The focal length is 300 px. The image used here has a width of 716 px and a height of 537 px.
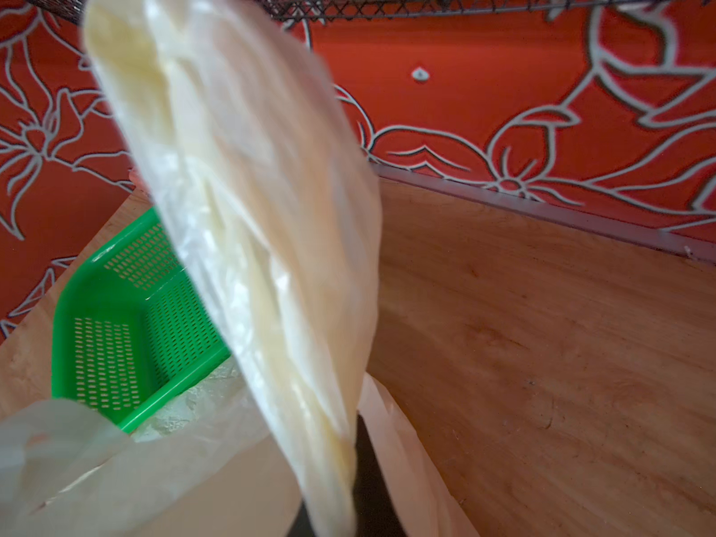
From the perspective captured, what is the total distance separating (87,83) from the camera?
568 mm

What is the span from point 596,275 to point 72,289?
25.68 inches

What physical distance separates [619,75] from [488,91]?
103 mm

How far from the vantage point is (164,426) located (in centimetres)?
27.8

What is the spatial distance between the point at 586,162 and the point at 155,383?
584 millimetres

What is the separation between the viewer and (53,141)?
554 mm

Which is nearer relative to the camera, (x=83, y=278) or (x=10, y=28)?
(x=83, y=278)

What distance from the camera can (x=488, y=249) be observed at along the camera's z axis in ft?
1.207

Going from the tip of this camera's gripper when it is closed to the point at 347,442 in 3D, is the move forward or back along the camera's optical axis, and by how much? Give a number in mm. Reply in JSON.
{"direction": "back", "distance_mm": 20}

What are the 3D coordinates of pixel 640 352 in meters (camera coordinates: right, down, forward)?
(0.258, 0.071, 0.287)

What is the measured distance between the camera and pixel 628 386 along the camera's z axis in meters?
0.279

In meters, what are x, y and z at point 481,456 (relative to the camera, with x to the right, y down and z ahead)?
(0.113, 0.161, 0.285)

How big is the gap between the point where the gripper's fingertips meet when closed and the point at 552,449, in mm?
268

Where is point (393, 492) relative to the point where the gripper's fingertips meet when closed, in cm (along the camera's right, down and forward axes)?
(2.8, 10.3, 12.7)

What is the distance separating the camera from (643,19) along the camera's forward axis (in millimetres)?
217

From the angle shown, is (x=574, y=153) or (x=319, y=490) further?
(x=574, y=153)

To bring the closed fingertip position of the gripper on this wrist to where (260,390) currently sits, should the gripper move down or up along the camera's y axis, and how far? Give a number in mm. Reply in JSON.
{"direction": "up", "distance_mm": 22}

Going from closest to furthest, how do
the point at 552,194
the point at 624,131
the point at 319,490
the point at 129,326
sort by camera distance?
the point at 319,490
the point at 624,131
the point at 552,194
the point at 129,326

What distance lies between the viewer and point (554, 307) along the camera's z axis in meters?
0.322

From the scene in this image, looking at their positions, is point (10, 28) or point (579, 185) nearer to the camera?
point (579, 185)

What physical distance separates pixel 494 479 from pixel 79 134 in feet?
2.846

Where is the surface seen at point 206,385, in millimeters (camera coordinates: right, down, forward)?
(-148, 106, 288)

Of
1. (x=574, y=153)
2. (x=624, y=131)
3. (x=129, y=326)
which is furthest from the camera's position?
(x=129, y=326)

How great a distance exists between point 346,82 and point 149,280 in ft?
1.348

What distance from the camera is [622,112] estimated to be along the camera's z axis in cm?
27.0

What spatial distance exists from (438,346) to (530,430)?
105 mm

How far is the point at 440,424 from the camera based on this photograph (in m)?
0.304
